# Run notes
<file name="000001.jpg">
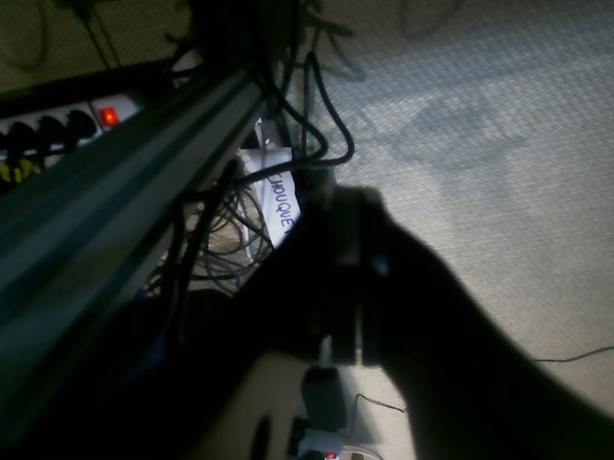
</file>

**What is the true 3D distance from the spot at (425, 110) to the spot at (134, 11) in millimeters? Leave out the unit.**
383

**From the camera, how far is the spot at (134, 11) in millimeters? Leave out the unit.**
537

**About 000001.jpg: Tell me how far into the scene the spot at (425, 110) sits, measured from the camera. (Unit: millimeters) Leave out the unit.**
542

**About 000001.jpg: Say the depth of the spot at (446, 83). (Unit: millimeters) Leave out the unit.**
523

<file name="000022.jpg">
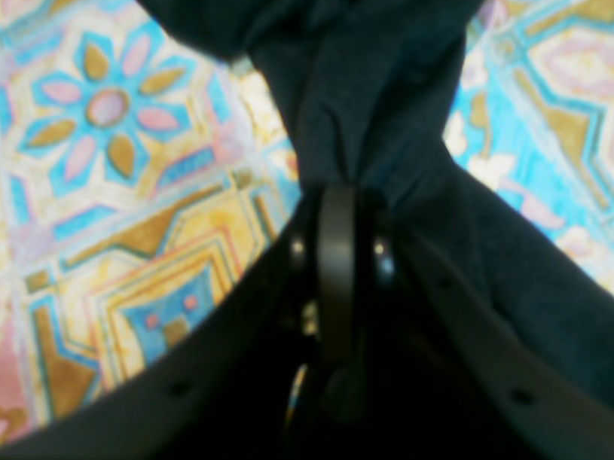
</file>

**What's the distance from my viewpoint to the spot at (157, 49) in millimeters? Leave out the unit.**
170

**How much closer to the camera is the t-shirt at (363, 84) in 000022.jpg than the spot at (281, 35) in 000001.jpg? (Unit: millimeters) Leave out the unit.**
403

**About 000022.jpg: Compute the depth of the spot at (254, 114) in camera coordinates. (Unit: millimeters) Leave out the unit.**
154

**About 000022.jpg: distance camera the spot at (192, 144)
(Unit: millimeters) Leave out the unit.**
153

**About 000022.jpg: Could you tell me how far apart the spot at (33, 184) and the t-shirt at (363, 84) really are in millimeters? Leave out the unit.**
123

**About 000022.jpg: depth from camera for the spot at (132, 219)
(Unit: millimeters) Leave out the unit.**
148

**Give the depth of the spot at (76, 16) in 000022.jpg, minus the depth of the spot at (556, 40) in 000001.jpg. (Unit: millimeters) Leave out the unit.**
-298

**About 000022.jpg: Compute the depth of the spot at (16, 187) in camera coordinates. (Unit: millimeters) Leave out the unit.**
160

